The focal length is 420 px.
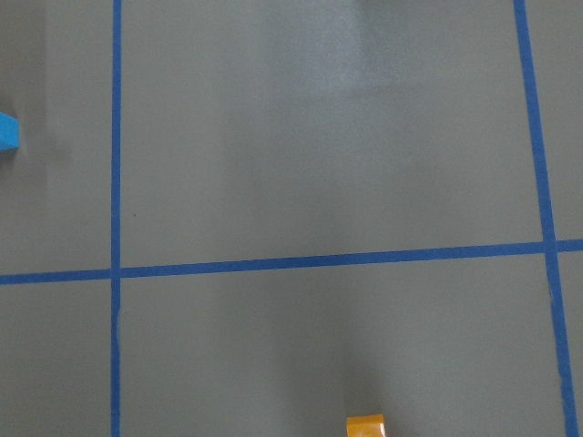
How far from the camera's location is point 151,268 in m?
0.392

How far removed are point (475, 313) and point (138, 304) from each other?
0.298m

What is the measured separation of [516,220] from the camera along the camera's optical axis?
1.176 ft

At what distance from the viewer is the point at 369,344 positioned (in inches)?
14.24

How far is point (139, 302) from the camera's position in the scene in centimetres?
38.9

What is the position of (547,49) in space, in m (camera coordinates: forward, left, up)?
(0.371, -0.226, 0.148)

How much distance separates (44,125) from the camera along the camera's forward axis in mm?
422

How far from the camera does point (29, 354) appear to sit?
0.395 metres

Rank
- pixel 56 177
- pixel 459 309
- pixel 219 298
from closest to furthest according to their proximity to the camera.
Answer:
pixel 459 309
pixel 219 298
pixel 56 177

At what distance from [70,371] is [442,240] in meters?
0.357

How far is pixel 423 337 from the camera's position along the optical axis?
0.357 meters

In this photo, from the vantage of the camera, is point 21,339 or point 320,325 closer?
point 320,325

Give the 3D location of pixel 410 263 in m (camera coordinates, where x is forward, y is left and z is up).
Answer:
(0.365, -0.102, -0.040)

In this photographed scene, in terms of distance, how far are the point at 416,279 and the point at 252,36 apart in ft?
0.898

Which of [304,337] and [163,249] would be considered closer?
[304,337]

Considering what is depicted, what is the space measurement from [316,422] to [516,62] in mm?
361

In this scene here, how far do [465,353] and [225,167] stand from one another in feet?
0.872

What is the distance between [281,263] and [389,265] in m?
0.095

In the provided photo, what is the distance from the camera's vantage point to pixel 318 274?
0.373 metres

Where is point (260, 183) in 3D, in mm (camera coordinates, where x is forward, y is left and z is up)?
(388, 29, 31)

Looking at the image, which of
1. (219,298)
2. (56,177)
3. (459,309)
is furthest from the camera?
(56,177)

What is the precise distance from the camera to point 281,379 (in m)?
0.367

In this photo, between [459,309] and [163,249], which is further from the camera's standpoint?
[163,249]
